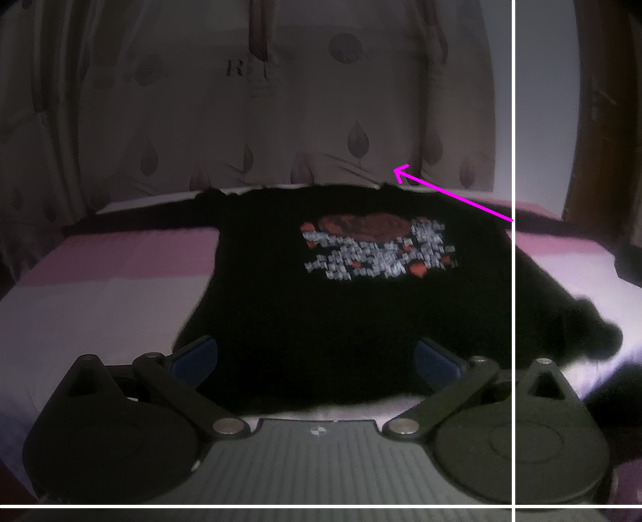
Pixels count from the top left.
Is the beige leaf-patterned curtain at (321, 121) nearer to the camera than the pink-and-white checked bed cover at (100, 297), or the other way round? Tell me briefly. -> The pink-and-white checked bed cover is closer.
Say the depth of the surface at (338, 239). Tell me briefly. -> I'd say 43cm.
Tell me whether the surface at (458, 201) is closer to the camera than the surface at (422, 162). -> Yep.
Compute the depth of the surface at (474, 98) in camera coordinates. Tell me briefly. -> Maybe 60cm.
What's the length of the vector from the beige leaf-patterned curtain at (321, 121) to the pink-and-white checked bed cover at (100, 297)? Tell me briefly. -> Straight line: 57cm.
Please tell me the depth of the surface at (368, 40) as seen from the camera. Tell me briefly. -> 52cm or so.
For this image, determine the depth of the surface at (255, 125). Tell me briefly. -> I'd estimate 62cm.
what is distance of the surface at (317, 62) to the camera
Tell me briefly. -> That's 55cm.
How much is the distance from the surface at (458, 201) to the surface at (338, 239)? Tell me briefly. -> Looks like 33cm.
